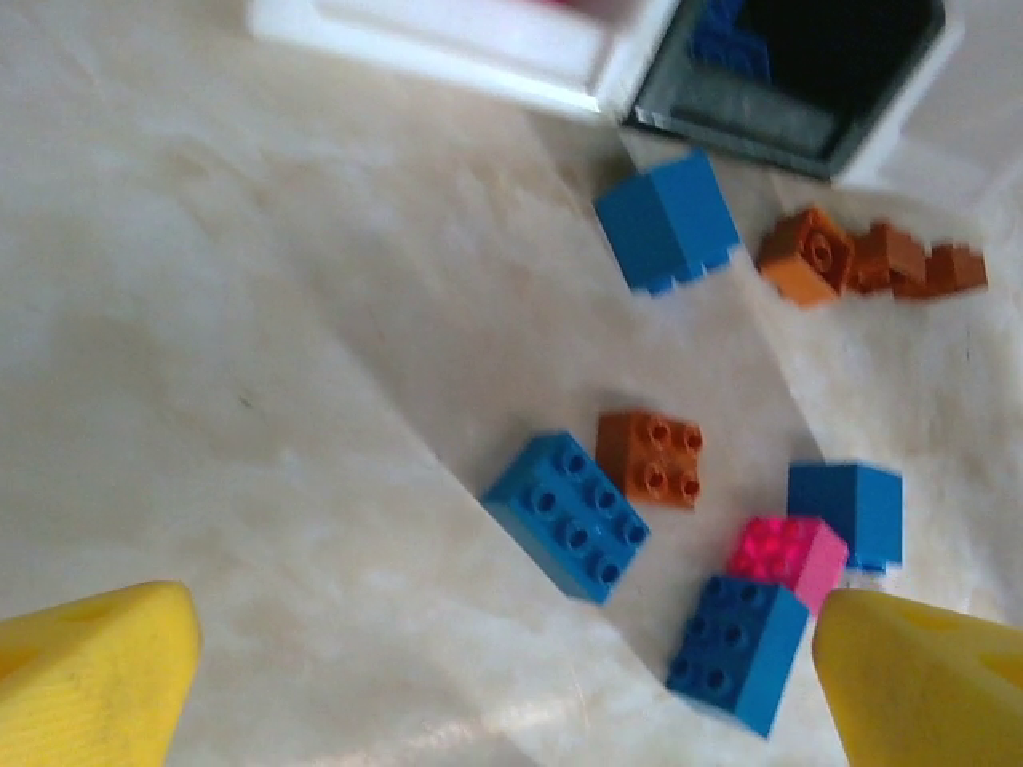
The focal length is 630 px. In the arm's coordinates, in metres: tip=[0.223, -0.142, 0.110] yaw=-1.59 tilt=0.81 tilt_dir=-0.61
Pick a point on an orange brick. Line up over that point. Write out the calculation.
Orange brick: pixel (651, 457)
Where the gripper would land: (327, 566)
Gap right in the image ≈ 0.102 m
Gap up in the image ≈ 0.034 m
Image right, in the arm's axes = (cos(yaw), sin(yaw)) = (cos(-1.59), sin(-1.59)) = (-0.019, -1.000)
Image up, in the arm's axes = (-sin(yaw), cos(yaw)) = (1.000, -0.019)
Move = gap right × image right + gap up × image up = 0.102 × (-0.019, -1.000) + 0.034 × (1.000, -0.019) = (0.032, -0.103) m
Target = tip + move = (0.223, -0.142) + (0.032, -0.103) = (0.255, -0.245) m
Distance to move = √(0.032² + (-0.103)²) = 0.108 m
Lined up before moving (within 0.02 m)? 0.108 ≥ 0.02, so no
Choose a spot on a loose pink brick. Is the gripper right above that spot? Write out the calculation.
Loose pink brick: pixel (787, 552)
Where the gripper would land: (327, 566)
Gap right in the image ≈ 0.165 m
Gap up in the image ≈ 0.000 m
Image right, in the arm's axes = (cos(yaw), sin(yaw)) = (cos(-1.59), sin(-1.59)) = (-0.019, -1.000)
Image up, in the arm's axes = (-sin(yaw), cos(yaw)) = (1.000, -0.019)
Move = gap right × image right + gap up × image up = 0.165 × (-0.019, -1.000) + 0.000 × (1.000, -0.019) = (-0.003, -0.165) m
Target = tip + move = (0.223, -0.142) + (-0.003, -0.165) = (0.220, -0.307) m
Distance to move = √((-0.003)² + (-0.165)²) = 0.165 m
Lined up (within 0.02 m)? 0.165 ≥ 0.02, so no
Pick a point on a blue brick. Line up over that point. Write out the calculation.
Blue brick: pixel (566, 515)
Where the gripper would land: (327, 566)
Gap right in the image ≈ 0.067 m
Gap up in the image ≈ 0.014 m
Image right, in the arm's axes = (cos(yaw), sin(yaw)) = (cos(-1.59), sin(-1.59)) = (-0.019, -1.000)
Image up, in the arm's axes = (-sin(yaw), cos(yaw)) = (1.000, -0.019)
Move = gap right × image right + gap up × image up = 0.067 × (-0.019, -1.000) + 0.014 × (1.000, -0.019) = (0.013, -0.067) m
Target = tip + move = (0.223, -0.142) + (0.013, -0.067) = (0.236, -0.209) m
Distance to move = √(0.013² + (-0.067)²) = 0.068 m
Lined up before moving (within 0.02 m)? 0.068 ≥ 0.02, so no
